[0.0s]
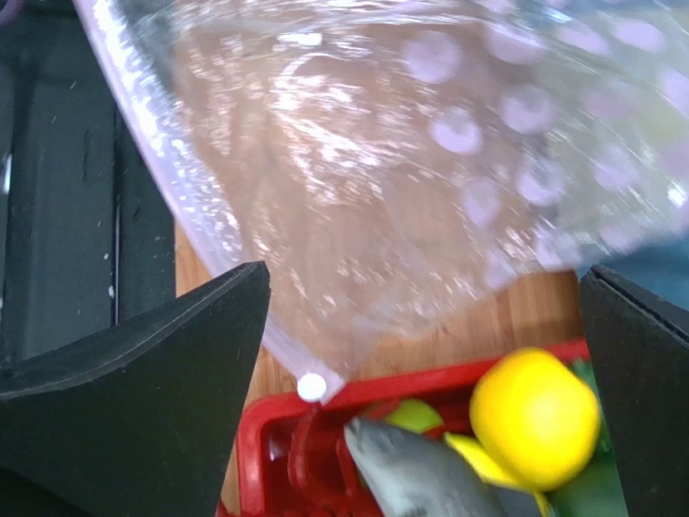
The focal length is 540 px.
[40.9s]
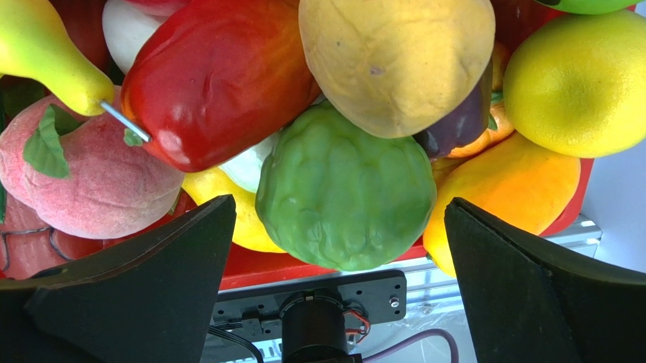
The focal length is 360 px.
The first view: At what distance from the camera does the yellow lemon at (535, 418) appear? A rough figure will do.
Estimated at 311 mm.
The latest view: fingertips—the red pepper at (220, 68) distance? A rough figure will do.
Around 68 mm to the red pepper at (220, 68).
